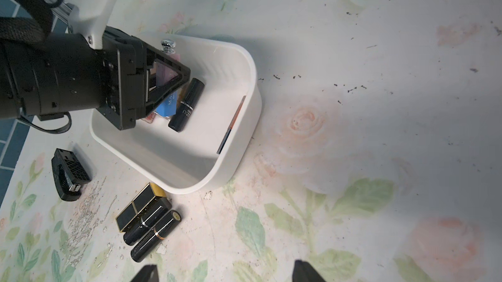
Prompt: Is the lipstick at (157, 234) leftward or rightward of the gripper?
Response: left

Prompt: Forward gap along the gripper's pointing direction between gripper tips and the lipstick at (157, 234)?
Response: 0.135 meters

